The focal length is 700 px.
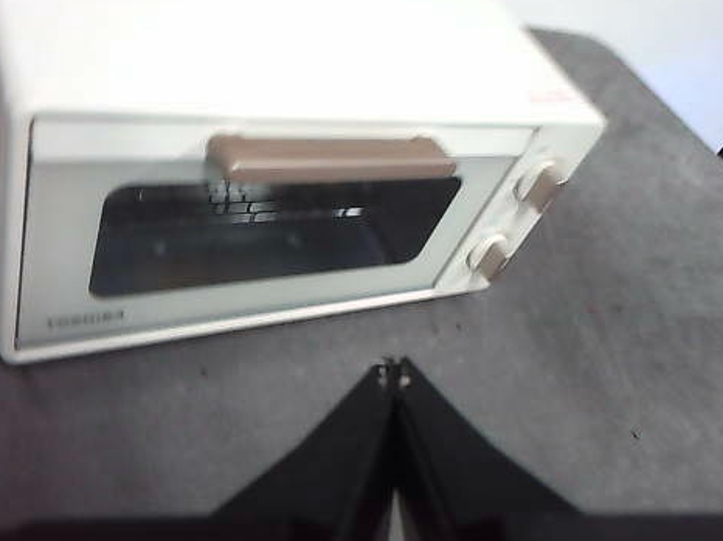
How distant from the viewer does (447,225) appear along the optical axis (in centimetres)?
48.1

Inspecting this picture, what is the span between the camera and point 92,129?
301 millimetres

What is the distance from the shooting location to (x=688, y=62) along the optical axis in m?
1.334

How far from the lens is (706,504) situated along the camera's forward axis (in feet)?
1.793

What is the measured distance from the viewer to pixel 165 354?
463 millimetres

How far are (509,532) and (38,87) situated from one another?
289 mm

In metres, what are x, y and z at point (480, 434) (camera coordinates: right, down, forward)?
(0.017, 0.023, 0.099)

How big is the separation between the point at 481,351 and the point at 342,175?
0.268 meters

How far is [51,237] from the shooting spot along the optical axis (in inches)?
13.59

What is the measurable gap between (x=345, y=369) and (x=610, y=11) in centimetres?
89.8

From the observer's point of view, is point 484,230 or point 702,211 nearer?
point 484,230

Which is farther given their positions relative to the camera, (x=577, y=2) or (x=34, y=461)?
(x=577, y=2)

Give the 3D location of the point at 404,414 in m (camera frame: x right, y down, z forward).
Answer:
(0.006, 0.022, 0.106)

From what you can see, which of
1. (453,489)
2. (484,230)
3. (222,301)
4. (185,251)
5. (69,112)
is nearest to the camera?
(453,489)

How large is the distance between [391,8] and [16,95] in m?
0.252

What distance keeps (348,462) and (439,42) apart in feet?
1.305

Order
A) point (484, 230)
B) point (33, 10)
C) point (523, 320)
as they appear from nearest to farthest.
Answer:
point (33, 10) < point (484, 230) < point (523, 320)

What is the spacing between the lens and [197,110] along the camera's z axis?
317 mm

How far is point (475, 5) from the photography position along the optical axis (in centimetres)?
50.7

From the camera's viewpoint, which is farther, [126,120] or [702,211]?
[702,211]

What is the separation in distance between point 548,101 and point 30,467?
1.209 ft

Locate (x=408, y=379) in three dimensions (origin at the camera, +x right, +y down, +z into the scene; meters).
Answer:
(0.008, 0.018, 0.119)

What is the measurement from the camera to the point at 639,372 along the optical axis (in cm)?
62.0
